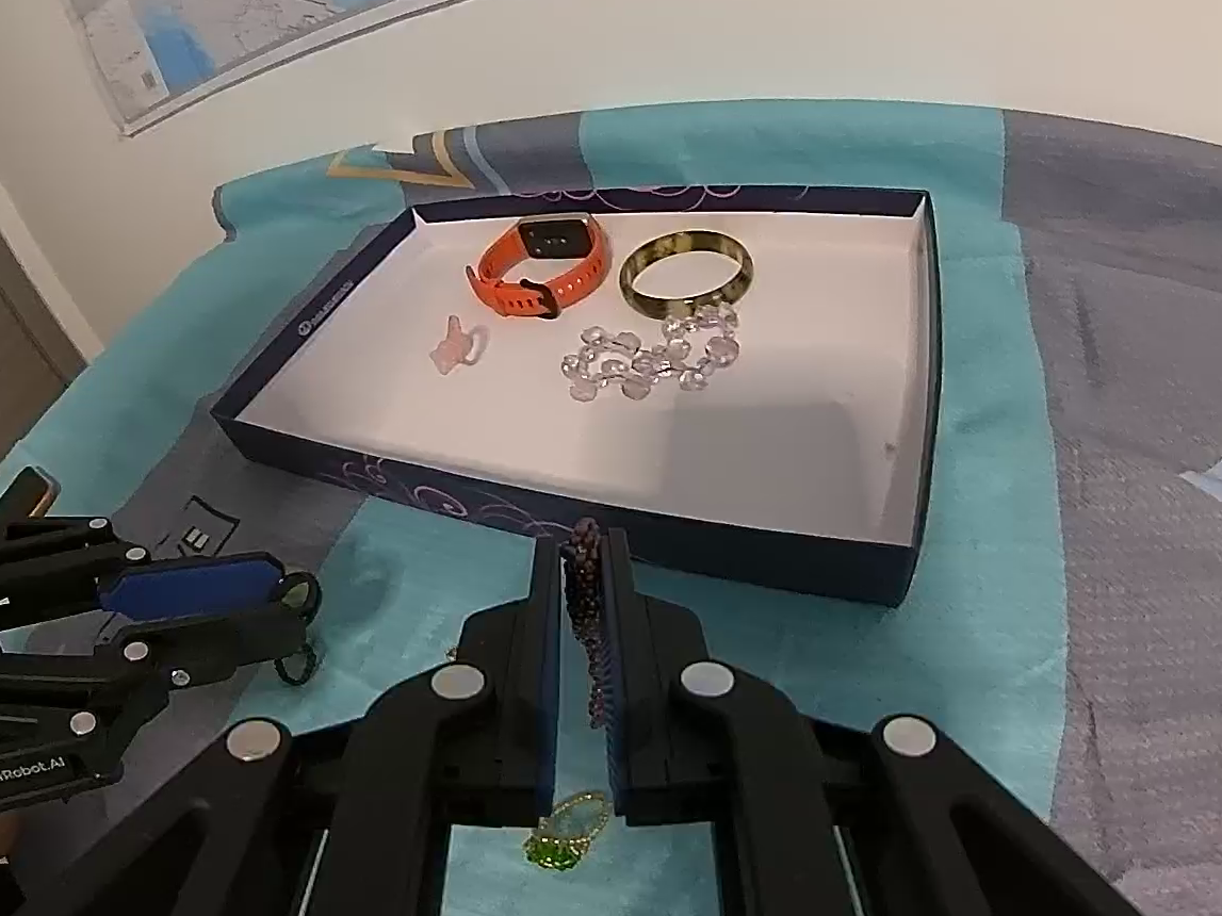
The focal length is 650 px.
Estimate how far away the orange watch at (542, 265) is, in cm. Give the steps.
True span ≈ 6.9 cm
Endpoints: (487, 306), (599, 225)
Apparent span = √((599 − 487)² + (306 − 225)²) = 138 px
Distance from the camera = focal length × true span / apparent span = 650 × 6.9 / 138 = 32.5 cm
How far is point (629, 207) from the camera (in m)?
0.326
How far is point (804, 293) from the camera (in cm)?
26.9
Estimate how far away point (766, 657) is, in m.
0.164
